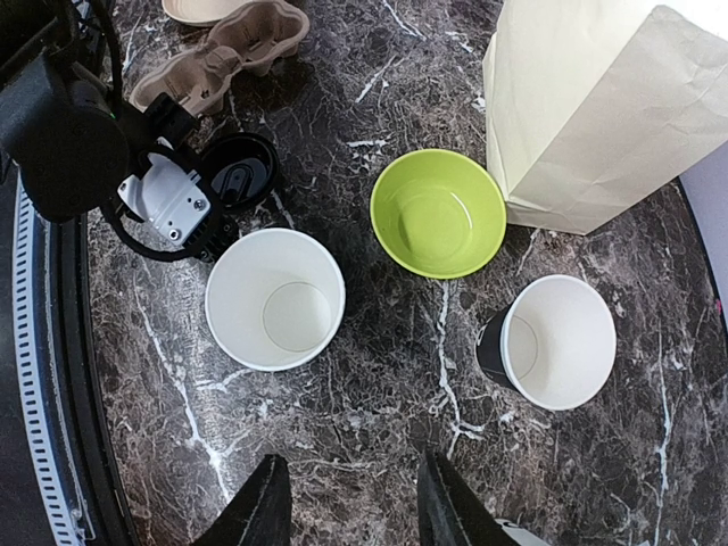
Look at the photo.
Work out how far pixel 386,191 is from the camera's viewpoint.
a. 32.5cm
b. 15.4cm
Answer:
a. 32.5cm
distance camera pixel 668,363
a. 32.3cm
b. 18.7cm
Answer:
a. 32.3cm
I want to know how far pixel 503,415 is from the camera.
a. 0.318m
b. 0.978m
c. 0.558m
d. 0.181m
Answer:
a. 0.318m
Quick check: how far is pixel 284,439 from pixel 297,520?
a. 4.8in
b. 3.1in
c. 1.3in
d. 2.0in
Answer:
b. 3.1in
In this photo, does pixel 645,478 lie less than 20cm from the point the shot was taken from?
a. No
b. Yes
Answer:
a. No
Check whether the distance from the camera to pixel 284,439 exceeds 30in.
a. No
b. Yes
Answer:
a. No
